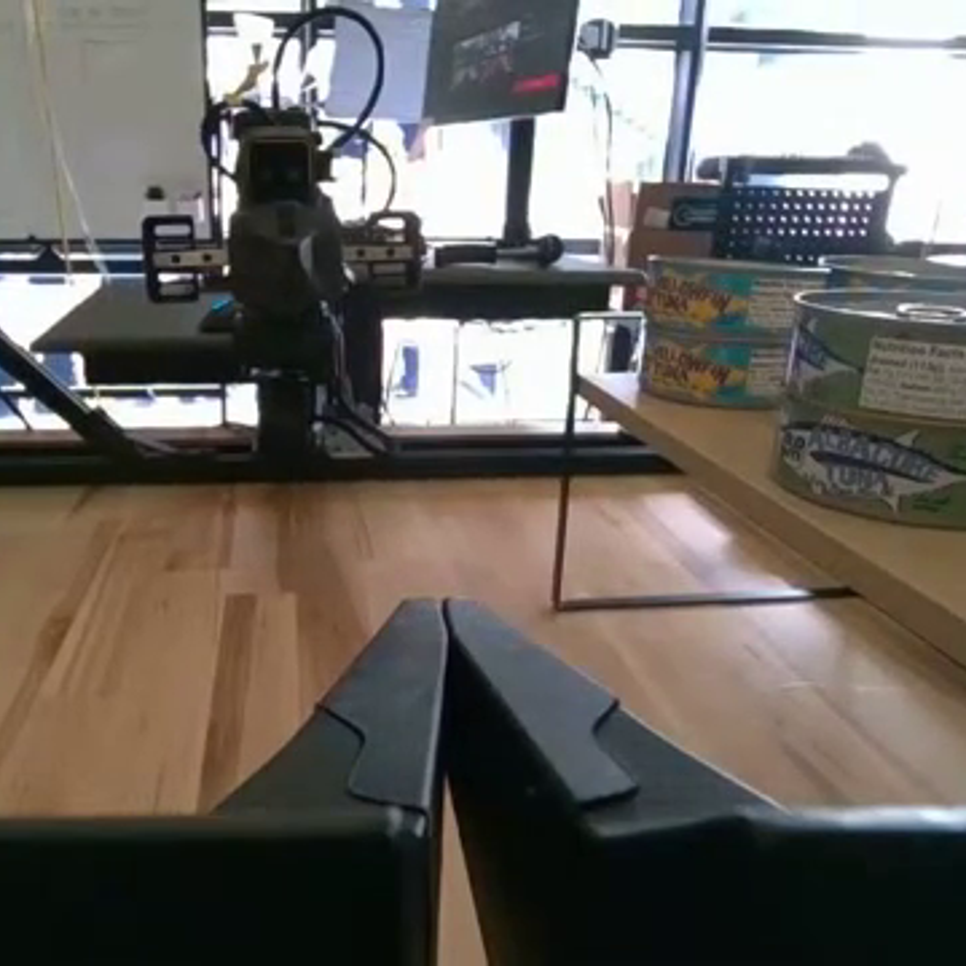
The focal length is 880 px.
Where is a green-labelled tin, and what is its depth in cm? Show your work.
Position in the image: (927, 473)
Endpoints: (911, 524), (920, 423)
Span in the image = sqrt((920 - 911)^2 + (524 - 423)^2) = 101 px
Physical span: about 3.3 cm
Distance from the camera = focal length * physical span / span in the image = 880 * 3.3 / 101 = 28.8 cm
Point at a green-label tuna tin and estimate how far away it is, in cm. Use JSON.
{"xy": [932, 358], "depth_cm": 25.7}
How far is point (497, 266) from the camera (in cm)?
114.8
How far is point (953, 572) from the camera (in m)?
0.24
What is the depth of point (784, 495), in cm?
30.5
